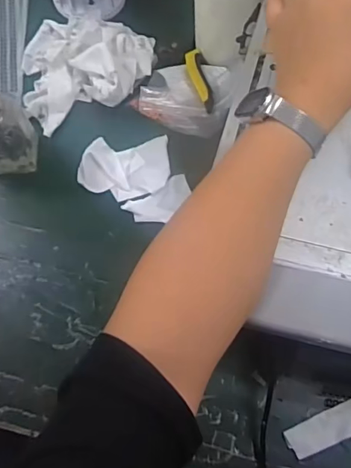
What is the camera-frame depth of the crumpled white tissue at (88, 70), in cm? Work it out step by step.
Edges: (21, 65), (152, 65)
Real size across the view ≈ 15.6 cm
Size in pixels = 152 - 21 = 131 px
Focal length ≈ 480 px
Distance from the camera = focal length × real size / size in pixels = 480 × 15.6 / 131 = 57.2 cm
